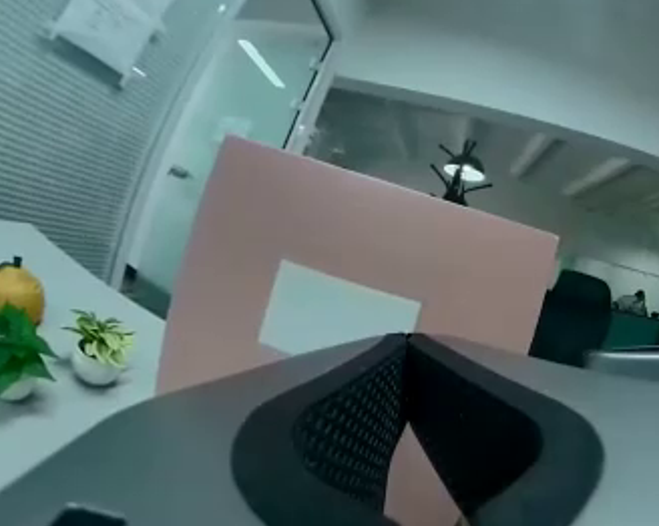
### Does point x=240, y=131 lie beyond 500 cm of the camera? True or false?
False.

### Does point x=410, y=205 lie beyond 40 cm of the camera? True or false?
False.

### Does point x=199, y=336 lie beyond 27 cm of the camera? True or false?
False.

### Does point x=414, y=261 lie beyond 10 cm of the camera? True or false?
True.

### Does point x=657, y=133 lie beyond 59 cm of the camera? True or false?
True.

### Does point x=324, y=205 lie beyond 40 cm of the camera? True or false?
False.

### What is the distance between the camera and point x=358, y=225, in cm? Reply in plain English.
I'd say 18.7 cm.

